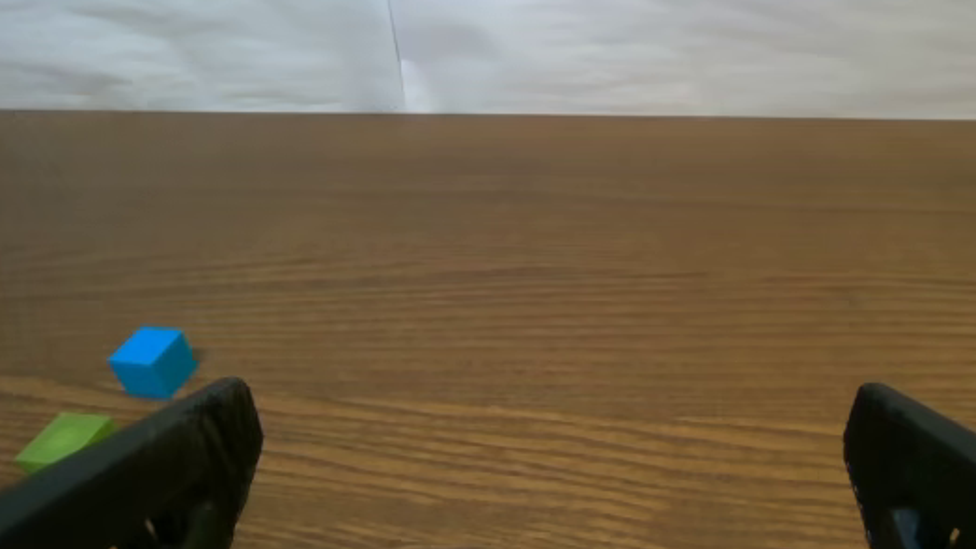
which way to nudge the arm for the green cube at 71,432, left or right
Confirmed: left.
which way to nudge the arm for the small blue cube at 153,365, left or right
Confirmed: left.
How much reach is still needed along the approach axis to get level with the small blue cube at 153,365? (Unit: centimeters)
16.9 centimeters or so.
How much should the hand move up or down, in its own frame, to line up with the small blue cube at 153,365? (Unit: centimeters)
Go 14.2 centimeters down.
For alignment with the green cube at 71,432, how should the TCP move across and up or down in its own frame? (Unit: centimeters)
Move the gripper 22.2 centimeters left and 14.3 centimeters down.
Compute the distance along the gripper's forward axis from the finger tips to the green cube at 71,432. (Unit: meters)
The green cube at 71,432: 0.123 meters.
